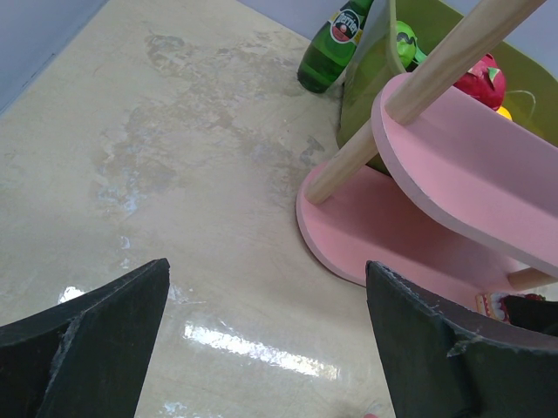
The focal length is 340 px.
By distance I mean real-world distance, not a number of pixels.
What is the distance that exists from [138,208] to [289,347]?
0.734 feet

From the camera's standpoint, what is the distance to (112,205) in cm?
36.0

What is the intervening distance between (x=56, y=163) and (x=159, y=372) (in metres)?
0.240

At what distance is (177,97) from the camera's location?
456mm

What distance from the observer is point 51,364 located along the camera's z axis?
0.073 meters

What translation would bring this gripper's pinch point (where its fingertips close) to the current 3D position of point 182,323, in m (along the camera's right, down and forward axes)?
(-0.094, 0.087, 0.190)

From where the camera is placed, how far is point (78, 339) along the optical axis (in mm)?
83

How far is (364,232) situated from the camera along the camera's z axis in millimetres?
447

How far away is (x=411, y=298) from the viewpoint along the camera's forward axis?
0.325ft

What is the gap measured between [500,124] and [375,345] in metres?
0.291

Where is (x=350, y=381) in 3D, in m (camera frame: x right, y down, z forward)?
(0.074, 0.192, 0.382)

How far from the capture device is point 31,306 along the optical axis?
29.5cm

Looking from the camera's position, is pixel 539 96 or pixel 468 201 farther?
pixel 539 96

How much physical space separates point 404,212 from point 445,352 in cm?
44.0

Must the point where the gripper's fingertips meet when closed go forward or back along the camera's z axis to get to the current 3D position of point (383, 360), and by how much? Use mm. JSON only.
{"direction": "back", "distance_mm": 25}

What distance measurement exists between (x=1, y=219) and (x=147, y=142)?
0.540 feet

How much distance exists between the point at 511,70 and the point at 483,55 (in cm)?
47.7

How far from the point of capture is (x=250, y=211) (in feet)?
1.394

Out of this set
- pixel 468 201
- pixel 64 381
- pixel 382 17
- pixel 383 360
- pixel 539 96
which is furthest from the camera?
pixel 539 96

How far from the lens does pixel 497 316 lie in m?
0.440

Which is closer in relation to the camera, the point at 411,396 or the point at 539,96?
the point at 411,396

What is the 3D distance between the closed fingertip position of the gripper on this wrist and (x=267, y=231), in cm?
27.4

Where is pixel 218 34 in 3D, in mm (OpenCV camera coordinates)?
(-107, -286, 544)

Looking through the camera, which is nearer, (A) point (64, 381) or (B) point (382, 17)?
(A) point (64, 381)

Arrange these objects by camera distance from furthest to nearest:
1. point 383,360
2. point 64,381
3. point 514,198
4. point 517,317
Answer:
point 517,317
point 514,198
point 383,360
point 64,381

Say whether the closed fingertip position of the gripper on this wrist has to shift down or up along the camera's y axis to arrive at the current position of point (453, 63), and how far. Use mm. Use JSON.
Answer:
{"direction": "up", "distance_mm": 132}

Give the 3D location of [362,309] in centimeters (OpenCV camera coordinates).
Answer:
(9.8, 12.4, 42.8)
